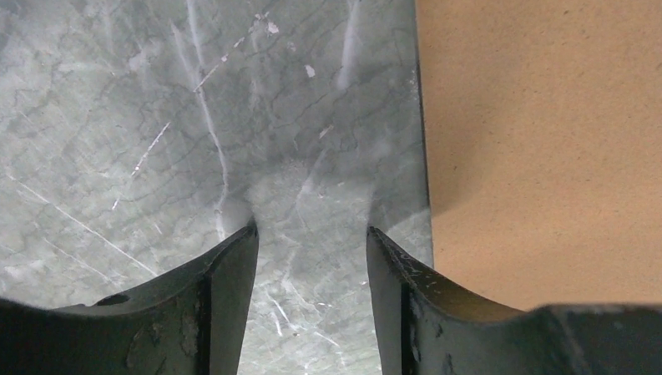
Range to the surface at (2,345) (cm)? 3.5 cm, roughly.
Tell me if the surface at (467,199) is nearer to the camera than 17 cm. Yes.
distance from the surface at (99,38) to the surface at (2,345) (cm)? 9.3 cm
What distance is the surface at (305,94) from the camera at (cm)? 11.2 cm, roughly.
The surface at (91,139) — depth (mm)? Maybe 121 mm.
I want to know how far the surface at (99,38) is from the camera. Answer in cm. 10.1 cm, roughly.
